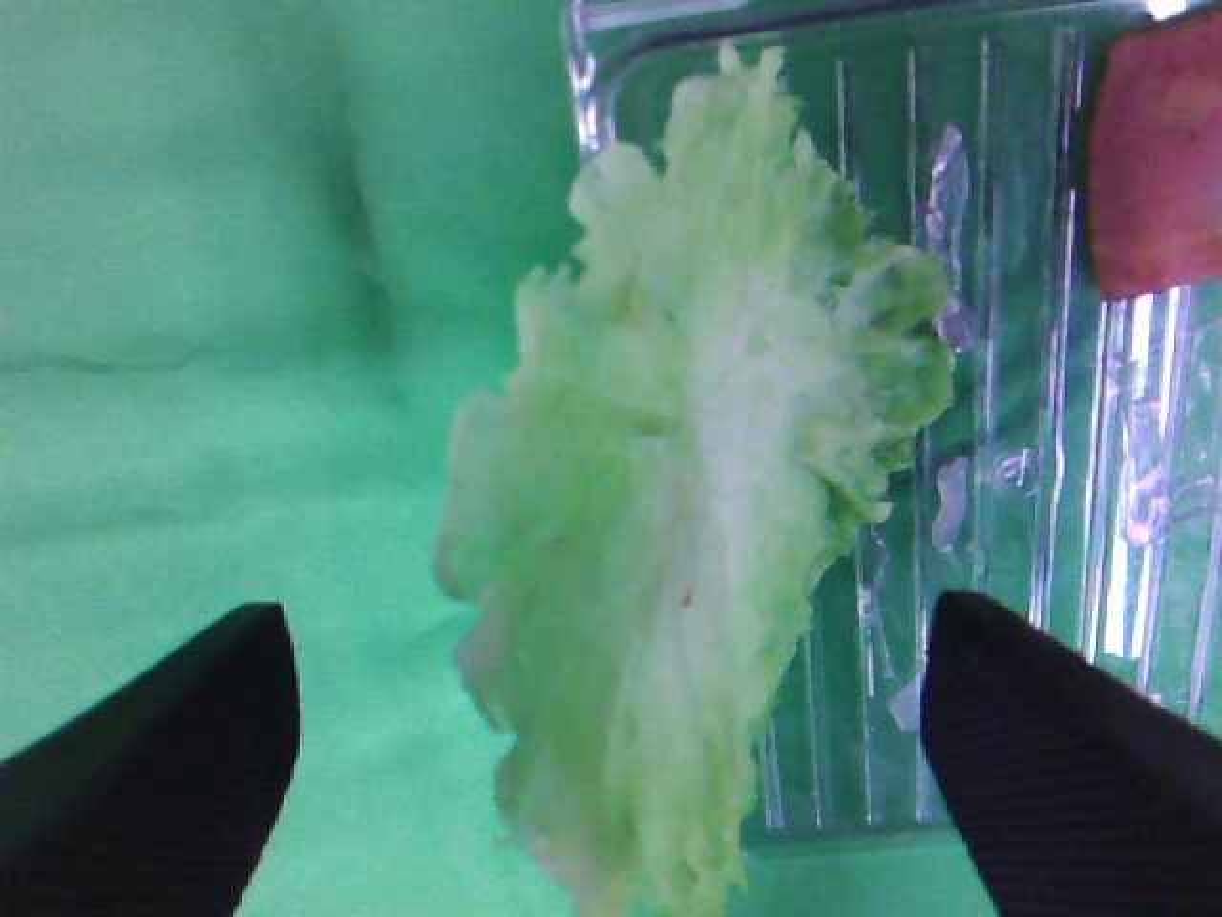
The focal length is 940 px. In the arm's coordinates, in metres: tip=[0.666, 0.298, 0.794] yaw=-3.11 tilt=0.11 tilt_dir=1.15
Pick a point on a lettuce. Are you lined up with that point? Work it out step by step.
Lettuce: at (799, 329)
Where the gripper would land: (606, 664)
Gap right in the picture ≈ 0.030 m
Gap up in the picture ≈ 0.025 m
Picture right, in the arm's axes = (cos(yaw), sin(yaw)) = (cos(-3.11), sin(-3.11)) = (-1.000, -0.032)
Picture up, in the arm's axes = (-sin(yaw), cos(yaw)) = (0.032, -1.000)
Move = gap right × picture right + gap up × picture up = 0.030 × (-1.000, -0.032) + 0.025 × (0.032, -1.000) = (-0.029, -0.026) m
Target = tip + move = (0.666, 0.298) + (-0.029, -0.026) = (0.637, 0.272) m
Distance to move = √((-0.029)² + (-0.026)²) = 0.039 m
Lined up (within 0.02 m)? 0.039 ≥ 0.02, so no
